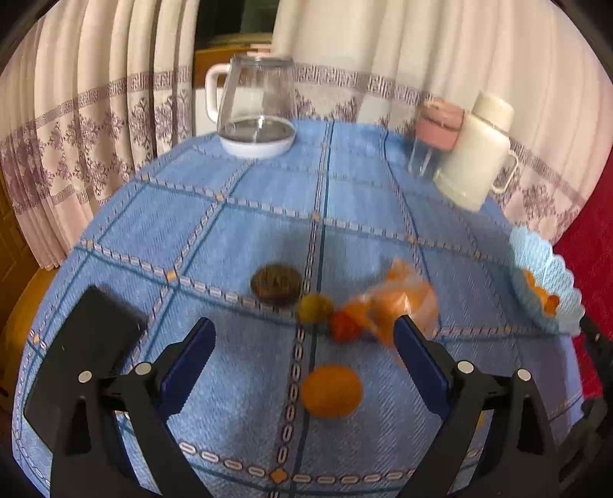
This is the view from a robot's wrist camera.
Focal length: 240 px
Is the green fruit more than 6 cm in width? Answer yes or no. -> No.
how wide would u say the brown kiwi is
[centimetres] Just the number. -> 4.3
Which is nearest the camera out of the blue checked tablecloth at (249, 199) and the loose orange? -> loose orange
